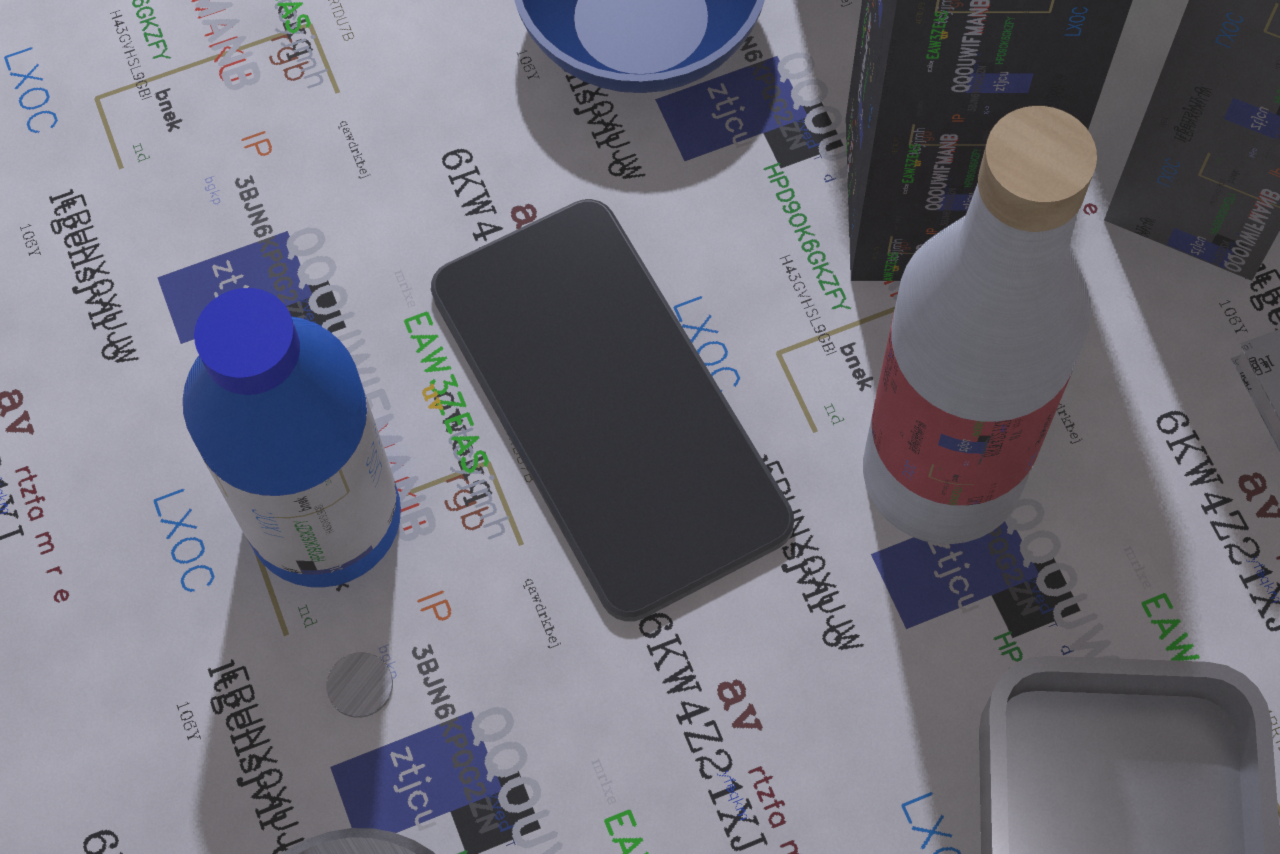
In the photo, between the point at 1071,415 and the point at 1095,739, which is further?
the point at 1071,415

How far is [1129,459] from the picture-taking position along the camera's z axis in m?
0.791

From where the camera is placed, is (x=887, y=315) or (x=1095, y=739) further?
(x=887, y=315)

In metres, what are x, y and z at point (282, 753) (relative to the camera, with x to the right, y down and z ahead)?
(-0.126, 0.116, 0.753)

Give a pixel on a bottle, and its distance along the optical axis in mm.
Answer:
(984, 338), 636 mm

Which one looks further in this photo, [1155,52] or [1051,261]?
[1155,52]

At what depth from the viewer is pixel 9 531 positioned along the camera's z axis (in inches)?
30.98

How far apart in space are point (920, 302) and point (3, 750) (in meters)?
0.363

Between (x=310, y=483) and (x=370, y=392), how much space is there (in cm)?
12.3

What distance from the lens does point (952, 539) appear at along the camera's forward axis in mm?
774

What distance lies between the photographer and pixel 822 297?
0.819 meters

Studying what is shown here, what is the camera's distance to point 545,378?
0.798 metres

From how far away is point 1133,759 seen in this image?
74.4cm

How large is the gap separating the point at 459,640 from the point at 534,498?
0.061 m

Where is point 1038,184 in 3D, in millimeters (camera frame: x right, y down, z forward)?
(108, -65, 574)

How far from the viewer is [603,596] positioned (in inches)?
30.13

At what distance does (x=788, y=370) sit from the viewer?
80.7 cm

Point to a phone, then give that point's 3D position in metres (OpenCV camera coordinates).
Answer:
[611,410], at (-0.011, -0.006, 0.793)

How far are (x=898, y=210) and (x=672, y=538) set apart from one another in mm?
144
